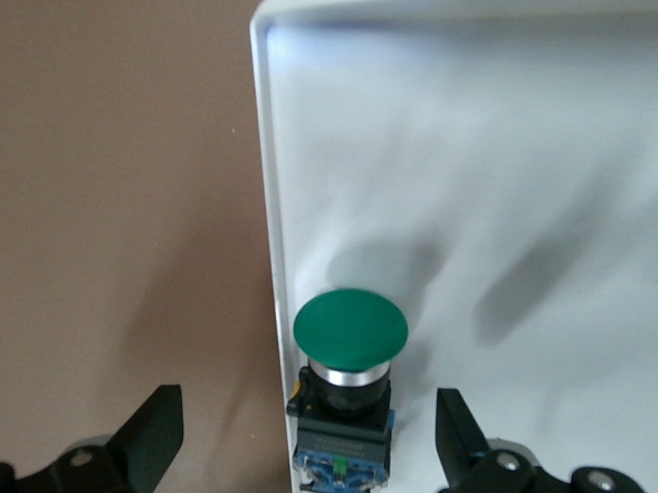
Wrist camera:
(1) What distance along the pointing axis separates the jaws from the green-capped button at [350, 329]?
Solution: Close to 3 centimetres.
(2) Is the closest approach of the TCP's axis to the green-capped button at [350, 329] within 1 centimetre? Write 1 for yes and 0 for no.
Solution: 0
